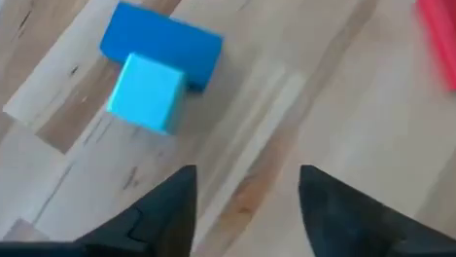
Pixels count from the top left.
Which way do we move the light teal cube located at (146,93) to line it up with the gripper, right or left in the photo? right
Along the image's horizontal axis, which side of the jaws does the blue block located at (163,38) fall on? left
Should the gripper go down or up in the frame to widen its gap from the light teal cube located at (146,93)? down
The light teal cube located at (146,93) is the goal: which vertical direction on screen gets the blue block located at (163,38) there? down
